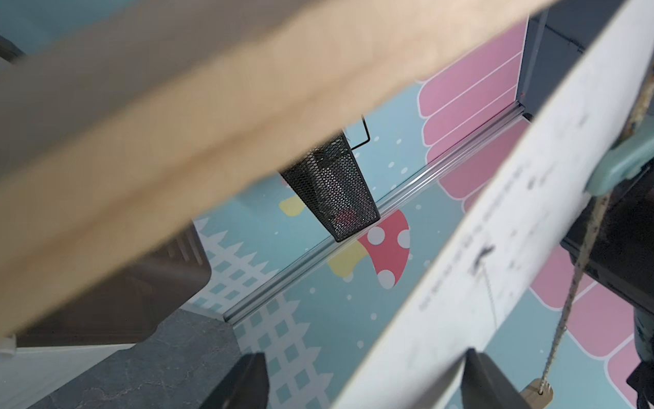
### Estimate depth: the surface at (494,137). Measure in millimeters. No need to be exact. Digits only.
891

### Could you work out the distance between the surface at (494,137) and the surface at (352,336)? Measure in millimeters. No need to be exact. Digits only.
609

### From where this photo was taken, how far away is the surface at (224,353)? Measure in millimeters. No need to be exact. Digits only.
782

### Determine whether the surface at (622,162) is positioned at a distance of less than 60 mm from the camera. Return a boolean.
False

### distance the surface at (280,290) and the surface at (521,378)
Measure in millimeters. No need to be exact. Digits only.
572

